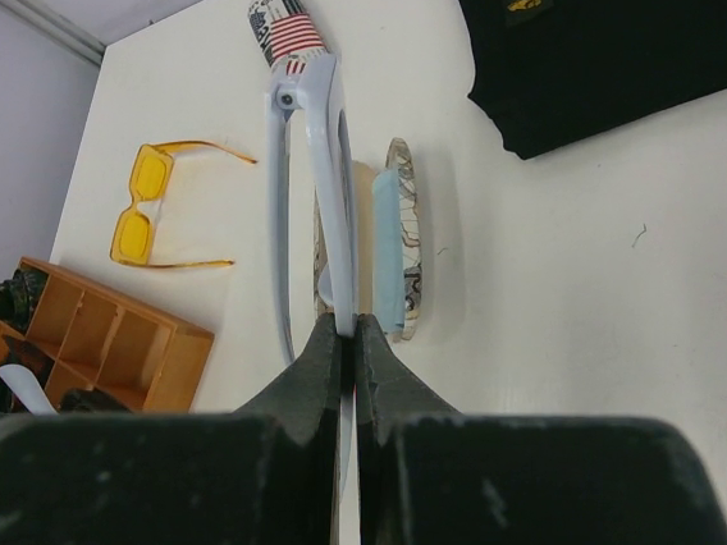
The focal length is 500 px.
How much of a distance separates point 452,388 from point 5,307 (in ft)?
1.825

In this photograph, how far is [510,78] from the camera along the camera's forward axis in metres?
0.378

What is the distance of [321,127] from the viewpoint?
9.7 centimetres

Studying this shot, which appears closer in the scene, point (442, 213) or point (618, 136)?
point (618, 136)

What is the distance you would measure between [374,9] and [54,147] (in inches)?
22.44

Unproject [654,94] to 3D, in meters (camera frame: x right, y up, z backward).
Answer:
(0.189, 0.116, -0.322)

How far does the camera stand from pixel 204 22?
662 mm

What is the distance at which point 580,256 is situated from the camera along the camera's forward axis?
338mm

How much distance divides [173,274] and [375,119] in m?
0.280

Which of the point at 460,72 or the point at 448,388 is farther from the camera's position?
the point at 460,72

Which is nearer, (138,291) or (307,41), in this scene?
(307,41)

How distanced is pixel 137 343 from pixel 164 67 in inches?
15.67

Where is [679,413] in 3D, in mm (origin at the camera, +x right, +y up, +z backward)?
(181, -81, -287)

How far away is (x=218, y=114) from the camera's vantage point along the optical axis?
589 mm

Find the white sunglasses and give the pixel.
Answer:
[310, 137]

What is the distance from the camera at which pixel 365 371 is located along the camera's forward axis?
0.098 m

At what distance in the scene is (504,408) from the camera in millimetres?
337

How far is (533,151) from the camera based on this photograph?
35.5 centimetres
